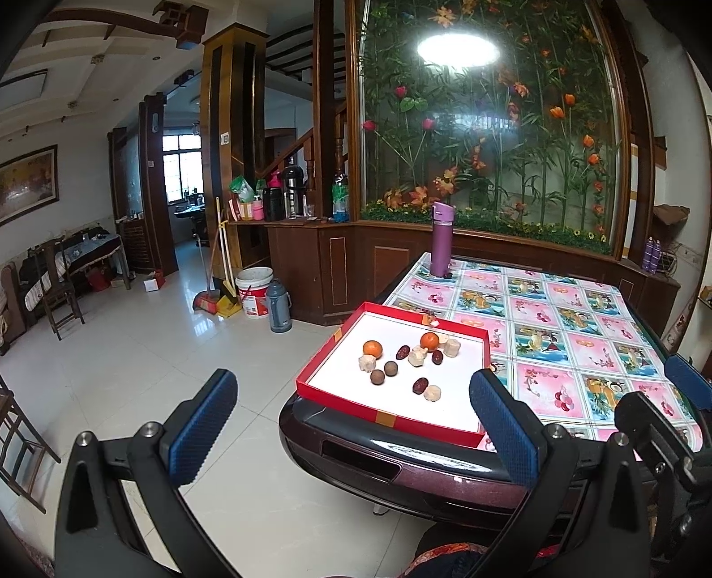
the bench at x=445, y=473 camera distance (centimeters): 24.7
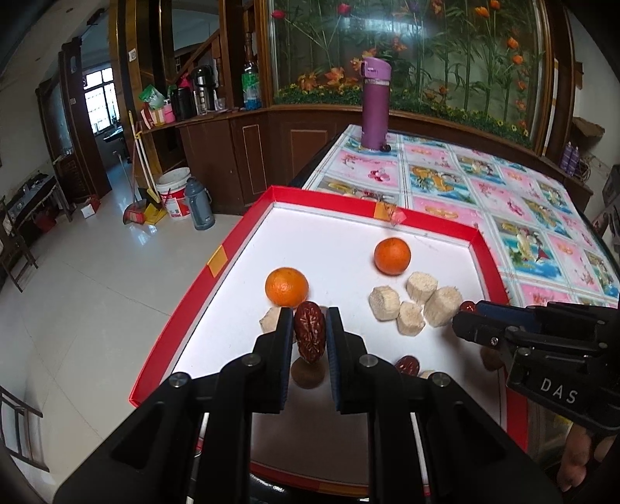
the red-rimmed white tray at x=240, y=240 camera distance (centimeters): 21.7
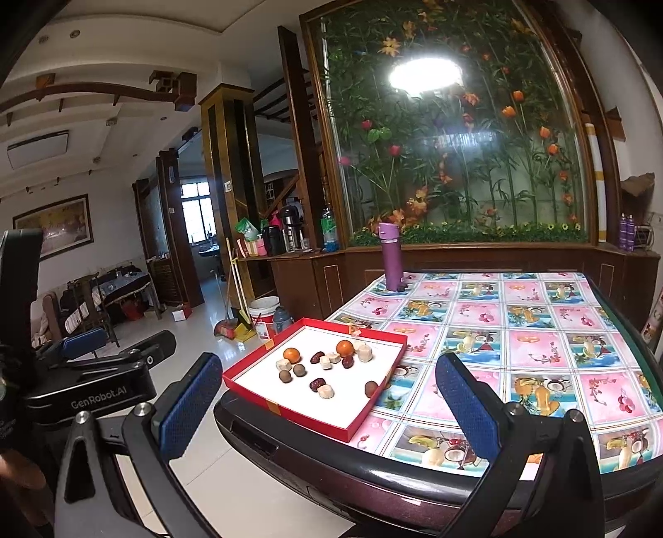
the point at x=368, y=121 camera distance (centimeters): 144.2
